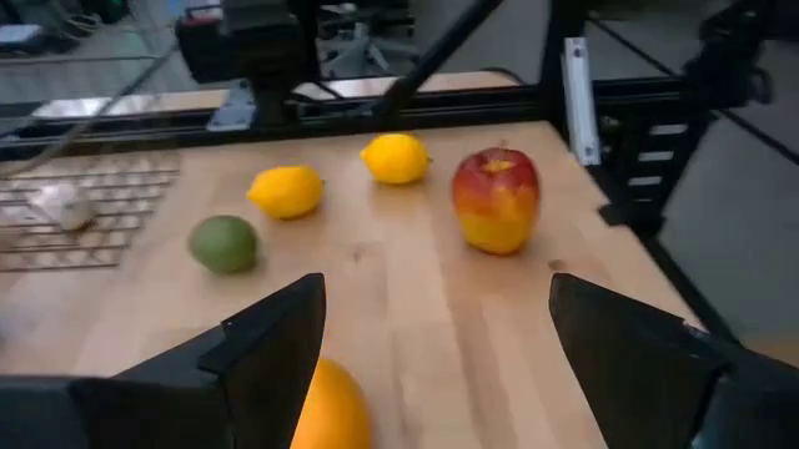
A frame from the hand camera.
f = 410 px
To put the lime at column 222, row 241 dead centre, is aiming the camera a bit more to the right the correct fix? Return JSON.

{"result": "no"}

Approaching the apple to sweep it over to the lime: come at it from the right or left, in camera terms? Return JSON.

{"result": "right"}

